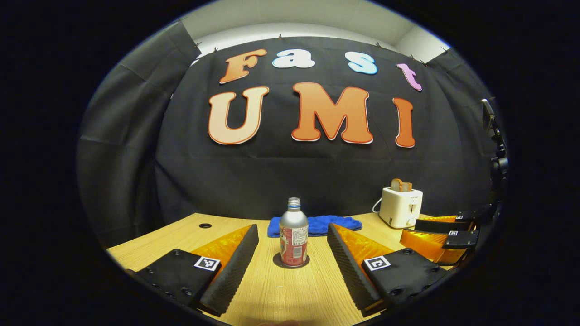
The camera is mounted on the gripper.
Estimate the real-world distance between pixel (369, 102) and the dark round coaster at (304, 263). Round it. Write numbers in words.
Thirty inches.
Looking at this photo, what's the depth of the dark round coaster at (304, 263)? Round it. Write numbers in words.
Ten inches.
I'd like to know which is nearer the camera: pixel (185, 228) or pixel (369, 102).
Pixel (185, 228).
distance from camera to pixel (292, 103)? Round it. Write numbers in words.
Twenty-two inches.
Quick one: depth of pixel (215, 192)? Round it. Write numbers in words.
Twenty-two inches.
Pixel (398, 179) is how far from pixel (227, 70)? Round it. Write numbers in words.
Forty-three inches.
